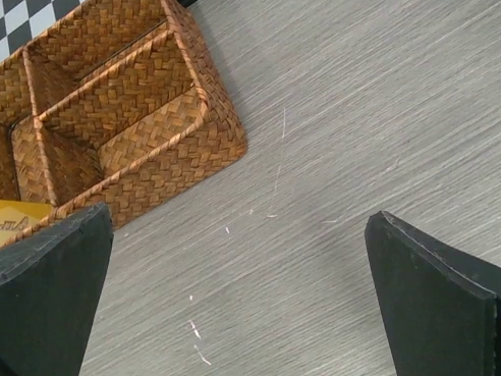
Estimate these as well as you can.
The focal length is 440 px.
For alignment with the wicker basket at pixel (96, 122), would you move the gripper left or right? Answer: Left.
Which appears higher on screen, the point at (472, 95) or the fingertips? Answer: The point at (472, 95).
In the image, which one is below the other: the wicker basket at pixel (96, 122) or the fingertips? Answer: The fingertips.
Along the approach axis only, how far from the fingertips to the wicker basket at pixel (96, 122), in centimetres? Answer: Roughly 21.8 cm.
